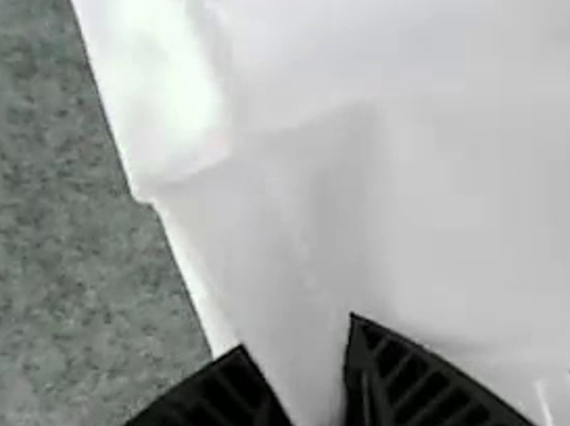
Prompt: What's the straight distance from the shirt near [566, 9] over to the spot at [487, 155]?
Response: 2.5 centimetres

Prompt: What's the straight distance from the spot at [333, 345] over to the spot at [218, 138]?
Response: 3.9 centimetres

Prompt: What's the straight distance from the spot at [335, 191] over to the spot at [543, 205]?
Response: 3.3 centimetres

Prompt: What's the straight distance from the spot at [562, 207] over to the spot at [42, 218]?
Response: 9.1 centimetres

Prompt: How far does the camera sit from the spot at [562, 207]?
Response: 14.6 centimetres

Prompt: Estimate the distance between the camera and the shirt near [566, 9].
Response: 14.0 centimetres

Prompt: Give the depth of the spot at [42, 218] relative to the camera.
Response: 17.4 centimetres

